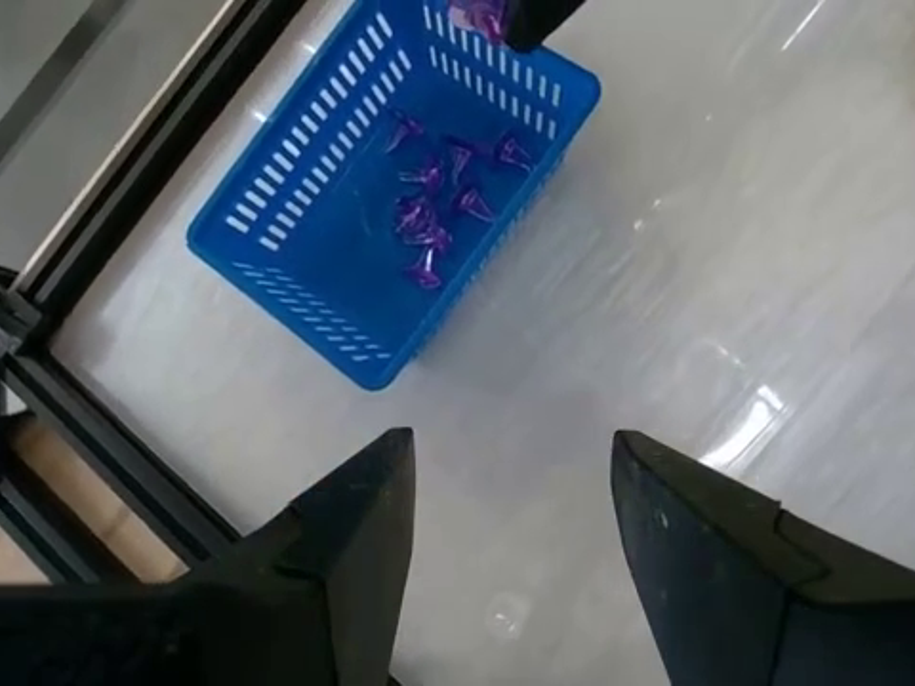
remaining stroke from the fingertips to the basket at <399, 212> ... 21.3 cm.
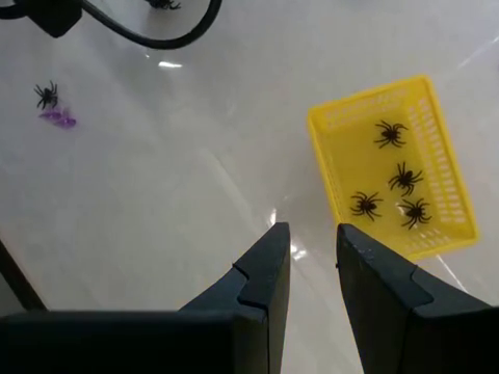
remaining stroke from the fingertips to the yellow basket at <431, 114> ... 20.5 cm.
